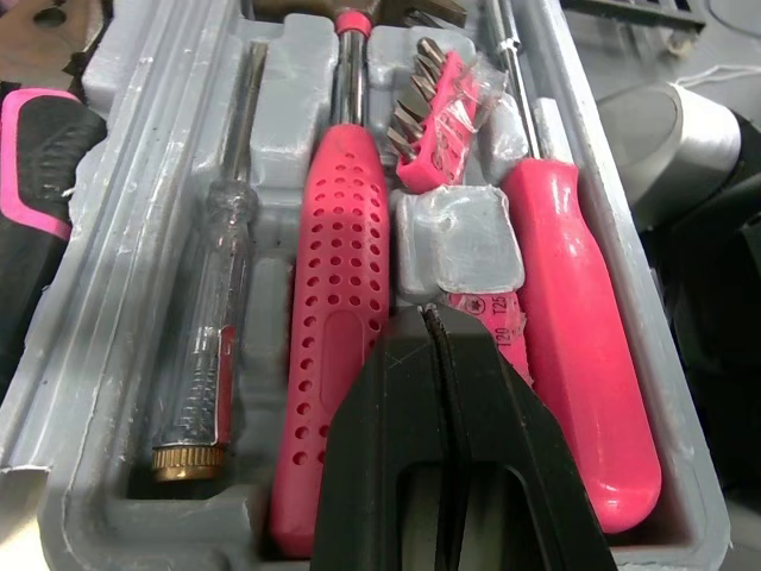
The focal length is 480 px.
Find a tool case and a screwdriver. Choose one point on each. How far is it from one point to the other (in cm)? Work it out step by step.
Tool case: pixel (83, 405), depth: about 8.4 cm
Screwdriver: pixel (341, 256), depth: about 10.7 cm
Offset across the image: about 5.3 cm
Depth offset = 10.7 - 8.4 = 2.3 cm
Distance = sqrt(offset across the image^2 + depth offset^2) = sqrt(5.3^2 + 2.3^2) = 5.8 cm
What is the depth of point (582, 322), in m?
0.10
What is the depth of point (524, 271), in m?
0.11
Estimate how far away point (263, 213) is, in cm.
11.8
